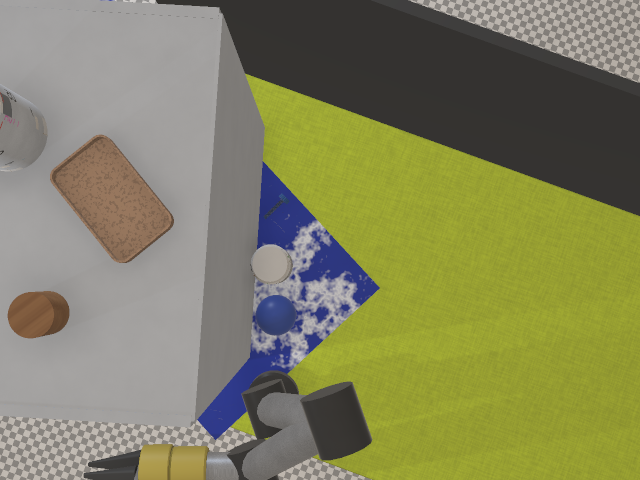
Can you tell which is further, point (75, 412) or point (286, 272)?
point (286, 272)

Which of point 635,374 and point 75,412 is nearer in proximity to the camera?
point 75,412

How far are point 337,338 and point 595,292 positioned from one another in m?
0.442

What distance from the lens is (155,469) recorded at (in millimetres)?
1073

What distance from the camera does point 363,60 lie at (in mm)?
1427

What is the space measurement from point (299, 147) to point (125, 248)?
0.589 meters

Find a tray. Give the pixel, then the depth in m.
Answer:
[111, 199], 0.679 m

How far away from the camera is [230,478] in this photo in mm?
1091

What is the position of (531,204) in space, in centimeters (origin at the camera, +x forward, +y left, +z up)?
(121.7, -35.9, 6.0)

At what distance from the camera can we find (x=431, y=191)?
1.218 m

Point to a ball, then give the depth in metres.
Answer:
(275, 315), 1.140 metres

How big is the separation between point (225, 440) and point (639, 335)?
112.0 cm

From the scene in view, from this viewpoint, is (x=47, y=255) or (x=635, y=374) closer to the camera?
(x=47, y=255)

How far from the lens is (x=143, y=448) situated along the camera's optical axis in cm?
109.6

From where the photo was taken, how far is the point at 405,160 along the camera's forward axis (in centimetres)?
122.1

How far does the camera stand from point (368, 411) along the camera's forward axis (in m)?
1.200

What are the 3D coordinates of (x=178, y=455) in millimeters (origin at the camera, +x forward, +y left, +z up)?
(1089, 215, -328)

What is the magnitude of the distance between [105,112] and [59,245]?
5.28 inches

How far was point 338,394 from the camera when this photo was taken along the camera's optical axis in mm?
805
